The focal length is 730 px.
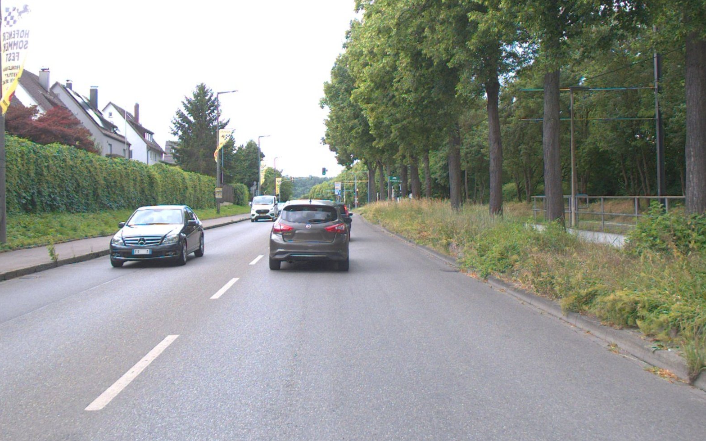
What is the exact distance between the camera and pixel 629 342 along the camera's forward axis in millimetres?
7978

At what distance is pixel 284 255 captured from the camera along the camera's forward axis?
1530 centimetres

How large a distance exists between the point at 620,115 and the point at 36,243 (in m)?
33.0

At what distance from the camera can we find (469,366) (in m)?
6.91

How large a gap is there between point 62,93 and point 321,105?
36.8 m

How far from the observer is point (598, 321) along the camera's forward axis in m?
9.01

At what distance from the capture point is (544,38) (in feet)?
43.4

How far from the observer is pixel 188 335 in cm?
829

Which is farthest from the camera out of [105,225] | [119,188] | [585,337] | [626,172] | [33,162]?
[626,172]

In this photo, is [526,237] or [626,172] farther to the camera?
[626,172]

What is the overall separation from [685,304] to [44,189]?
27.4 m

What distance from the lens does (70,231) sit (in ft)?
93.2

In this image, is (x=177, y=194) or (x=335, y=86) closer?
(x=335, y=86)

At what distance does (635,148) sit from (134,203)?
29.8 m

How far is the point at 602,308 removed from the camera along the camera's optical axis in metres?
9.01

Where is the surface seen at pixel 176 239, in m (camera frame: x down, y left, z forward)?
(0.44, 4.35, 17.87)

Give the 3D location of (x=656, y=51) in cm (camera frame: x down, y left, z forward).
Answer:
(-227, -429, 1025)

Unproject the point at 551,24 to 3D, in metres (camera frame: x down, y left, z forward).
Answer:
(-3.36, -3.58, 13.06)

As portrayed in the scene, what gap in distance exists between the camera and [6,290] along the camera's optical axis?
13.9 m

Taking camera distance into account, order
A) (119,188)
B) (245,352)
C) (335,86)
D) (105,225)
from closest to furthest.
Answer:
(245,352) → (105,225) → (119,188) → (335,86)

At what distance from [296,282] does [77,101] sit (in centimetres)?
6951

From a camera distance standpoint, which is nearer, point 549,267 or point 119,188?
point 549,267

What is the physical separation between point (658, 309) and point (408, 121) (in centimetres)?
2487
